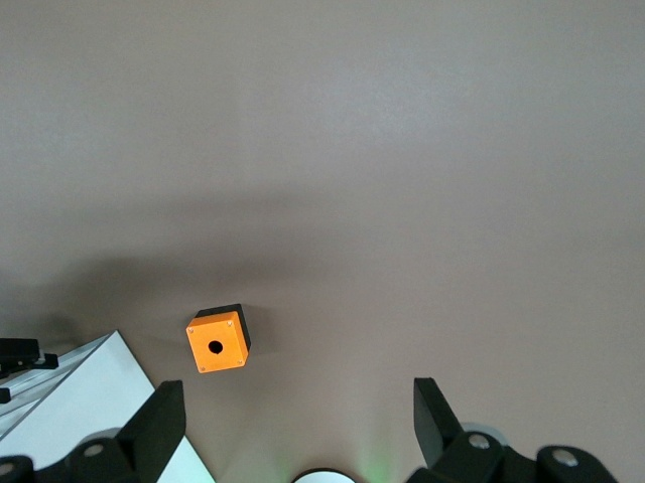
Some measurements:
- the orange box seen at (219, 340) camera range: 57 centimeters.
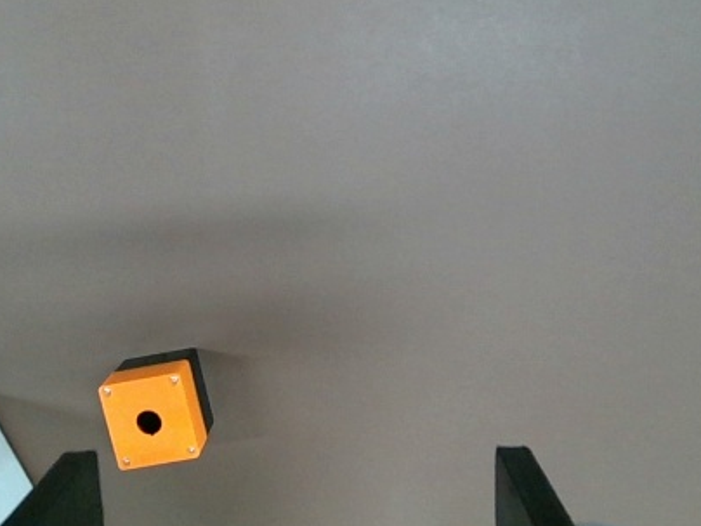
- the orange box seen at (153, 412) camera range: 58 centimeters.
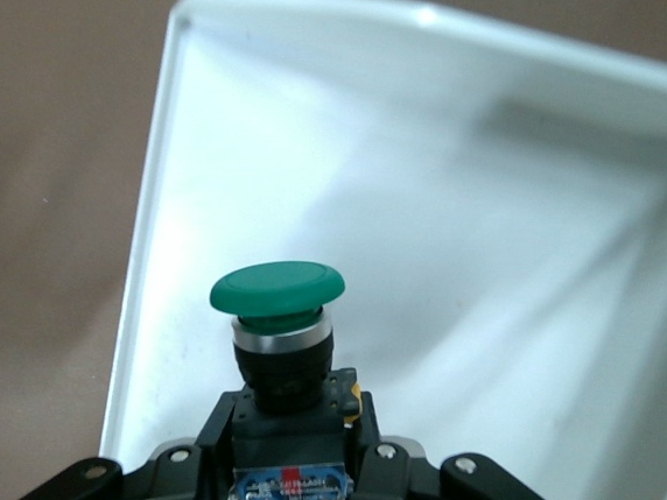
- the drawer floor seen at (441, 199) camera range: 22 centimeters.
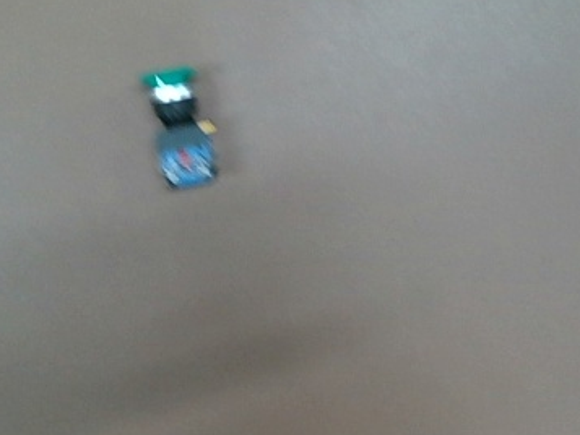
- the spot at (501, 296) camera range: 47 centimeters.
